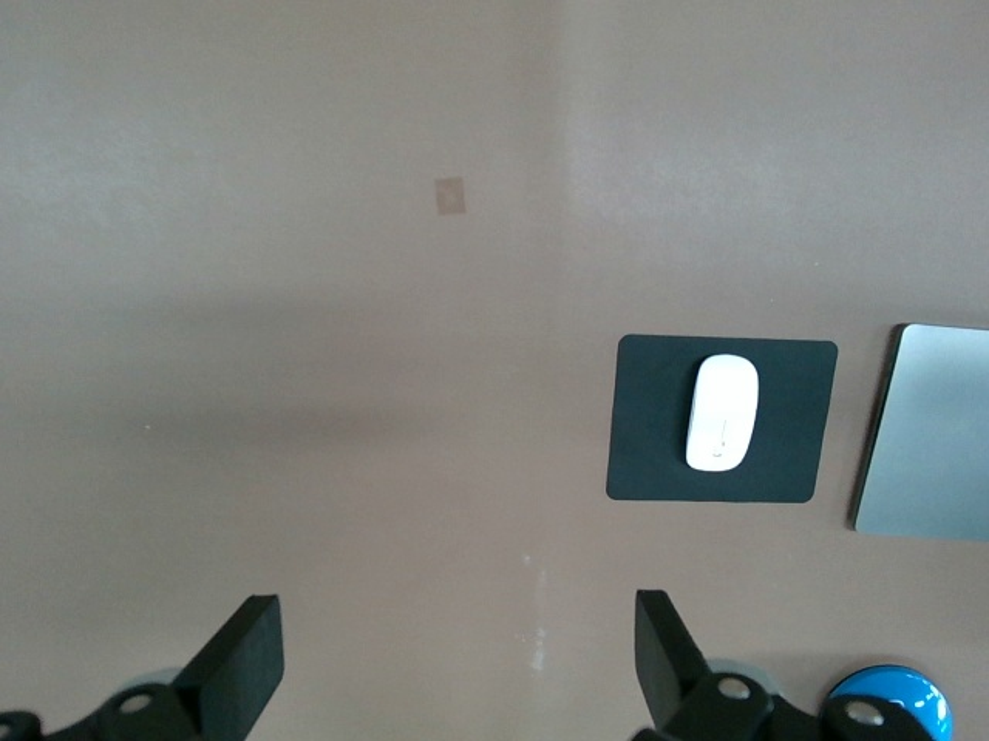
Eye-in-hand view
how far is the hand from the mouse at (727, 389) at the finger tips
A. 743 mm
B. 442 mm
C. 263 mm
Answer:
B. 442 mm
